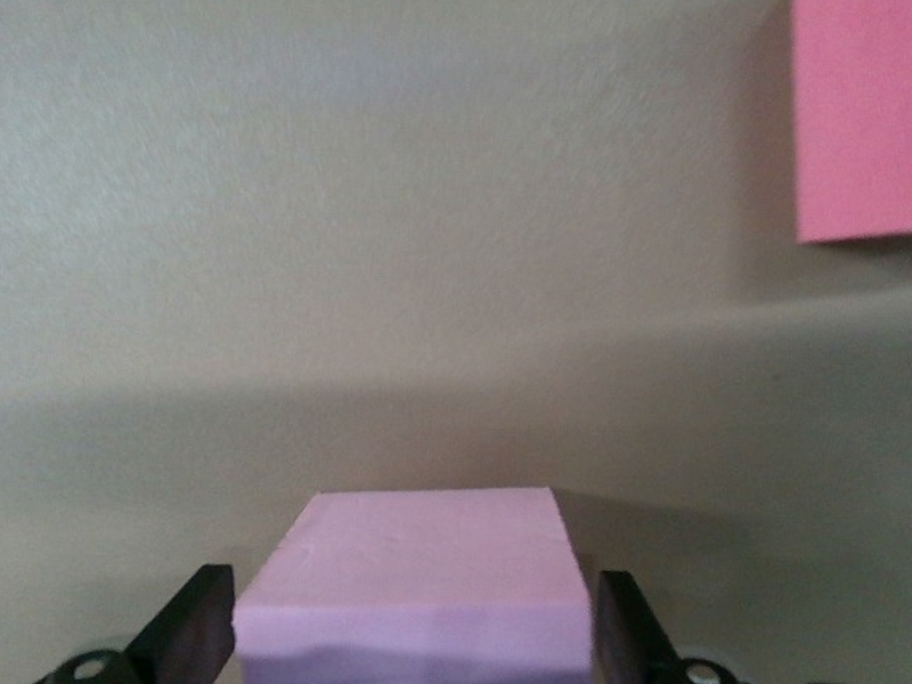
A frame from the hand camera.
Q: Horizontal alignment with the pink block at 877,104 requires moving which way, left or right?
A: Right.
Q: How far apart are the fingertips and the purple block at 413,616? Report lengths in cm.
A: 6.1 centimetres.
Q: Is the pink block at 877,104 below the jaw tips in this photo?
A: No.
